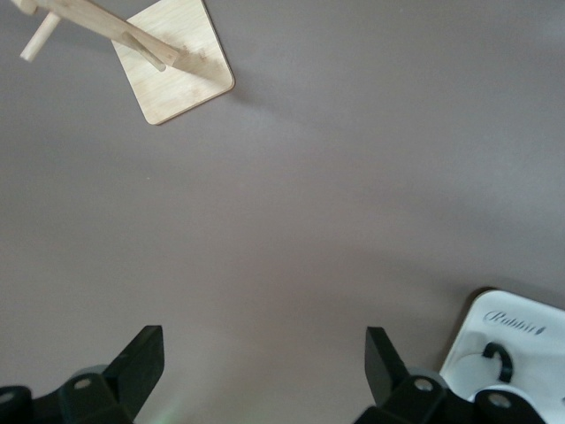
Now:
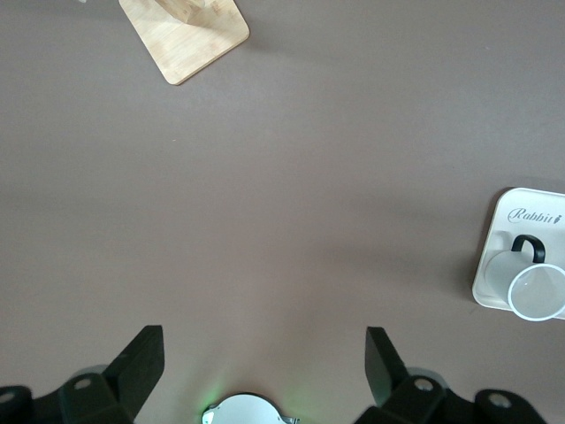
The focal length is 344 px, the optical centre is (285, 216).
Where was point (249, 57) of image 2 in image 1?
[231, 109]
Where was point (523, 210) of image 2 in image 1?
[503, 314]
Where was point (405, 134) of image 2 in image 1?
[383, 212]
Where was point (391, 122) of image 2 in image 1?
[370, 197]
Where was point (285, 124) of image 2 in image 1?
[259, 181]
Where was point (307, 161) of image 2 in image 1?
[277, 223]
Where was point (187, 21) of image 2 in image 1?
[172, 64]
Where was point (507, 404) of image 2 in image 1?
on the gripper
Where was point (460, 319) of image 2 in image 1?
hidden
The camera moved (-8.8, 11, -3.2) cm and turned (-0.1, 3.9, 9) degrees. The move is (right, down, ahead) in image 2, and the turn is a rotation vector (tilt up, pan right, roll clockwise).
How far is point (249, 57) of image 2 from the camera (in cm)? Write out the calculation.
Match in image 1: (231, 109)
Lens distortion: small
With the camera's turn undone = (231, 109) rotated by (0.1, -3.9, -9) degrees = (190, 119)
Disparity in y = 119 - 57 = 62 px
Pixels from centre = 119 - 216 = -97 px
Depth = (focal length · move down - pixels from centre · move ahead) / disparity = (344 · 11 - (-97) · (-3.2)) / 62 = (3784 - 310.4) / 62 = 3473.6 / 62 = 56.0 cm
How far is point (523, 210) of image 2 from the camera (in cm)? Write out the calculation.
Match in image 1: (503, 314)
Lens distortion: small
With the camera's turn undone = (503, 314) rotated by (0.1, -3.9, -9) degrees = (483, 277)
Disparity in y = 277 - 210 = 67 px
Pixels from centre = 277 - 216 = 61 px
Depth = (focal length · move down - pixels from centre · move ahead) / disparity = (344 · 11 - 61 · (-3.2)) / 67 = (3784 - (-195.2)) / 67 = 3979.2 / 67 = 59.4 cm
